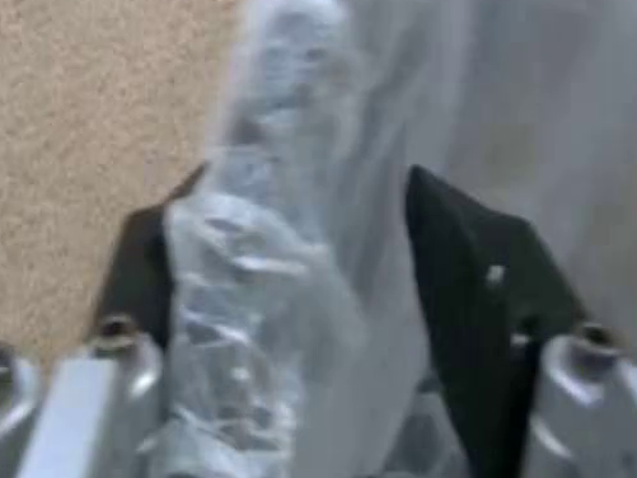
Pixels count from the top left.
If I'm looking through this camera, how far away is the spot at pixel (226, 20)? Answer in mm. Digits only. 396
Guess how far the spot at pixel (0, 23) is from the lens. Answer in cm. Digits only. 38.8
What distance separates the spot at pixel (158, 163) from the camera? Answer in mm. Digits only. 357
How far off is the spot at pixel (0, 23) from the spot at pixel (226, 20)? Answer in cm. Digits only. 15.2
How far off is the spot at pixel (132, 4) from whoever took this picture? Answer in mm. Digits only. 399
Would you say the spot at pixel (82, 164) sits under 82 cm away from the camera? Yes.
